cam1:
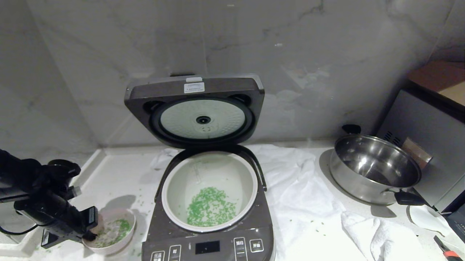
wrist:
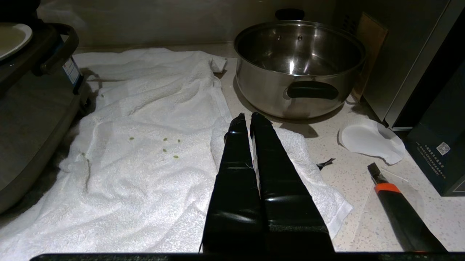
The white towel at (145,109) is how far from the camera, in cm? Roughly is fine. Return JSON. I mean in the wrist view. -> {"result_cm": 46}
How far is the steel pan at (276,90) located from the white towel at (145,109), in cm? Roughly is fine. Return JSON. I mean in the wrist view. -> {"result_cm": 25}
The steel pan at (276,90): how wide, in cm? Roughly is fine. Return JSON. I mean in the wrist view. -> {"result_cm": 21}
